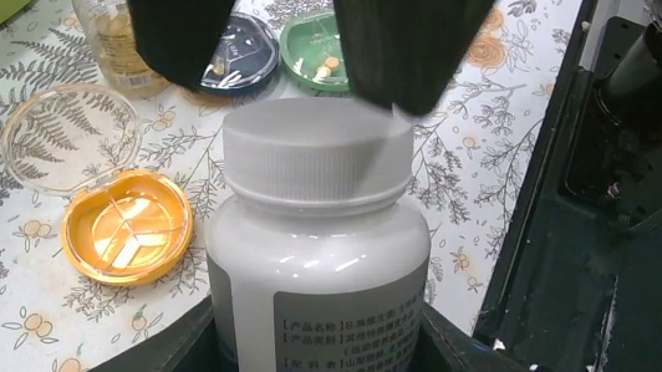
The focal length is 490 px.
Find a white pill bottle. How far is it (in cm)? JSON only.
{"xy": [317, 255], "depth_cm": 9.3}
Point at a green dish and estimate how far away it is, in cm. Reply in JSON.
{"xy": [312, 56], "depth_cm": 35.9}
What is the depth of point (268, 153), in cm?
8.8
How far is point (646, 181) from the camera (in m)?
0.345
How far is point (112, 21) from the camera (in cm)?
29.0
